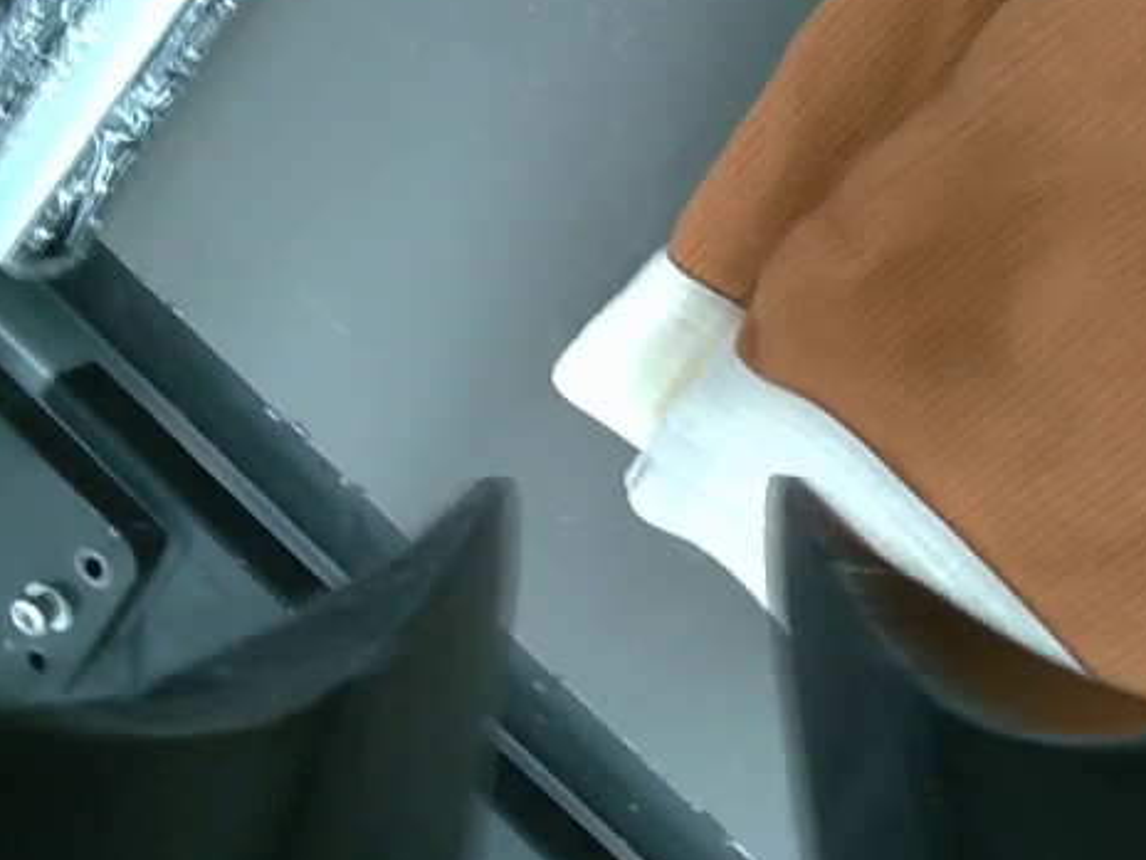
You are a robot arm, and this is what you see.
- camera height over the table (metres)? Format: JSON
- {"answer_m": 0.166}
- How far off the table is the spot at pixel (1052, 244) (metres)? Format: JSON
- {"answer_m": 0.017}
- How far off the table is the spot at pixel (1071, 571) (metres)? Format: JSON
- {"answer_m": 0.024}
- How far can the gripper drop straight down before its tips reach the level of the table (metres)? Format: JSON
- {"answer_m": 0.038}
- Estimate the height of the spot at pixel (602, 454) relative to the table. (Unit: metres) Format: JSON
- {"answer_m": 0.000}
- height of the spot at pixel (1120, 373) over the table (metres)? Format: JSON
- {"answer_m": 0.019}
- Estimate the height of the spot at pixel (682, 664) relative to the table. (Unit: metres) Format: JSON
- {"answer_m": 0.000}
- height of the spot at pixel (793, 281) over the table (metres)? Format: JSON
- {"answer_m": 0.020}
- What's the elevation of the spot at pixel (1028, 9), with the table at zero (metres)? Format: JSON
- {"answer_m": 0.016}
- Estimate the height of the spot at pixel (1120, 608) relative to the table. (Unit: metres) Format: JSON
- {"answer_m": 0.025}
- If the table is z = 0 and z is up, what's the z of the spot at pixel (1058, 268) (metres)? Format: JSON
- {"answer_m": 0.017}
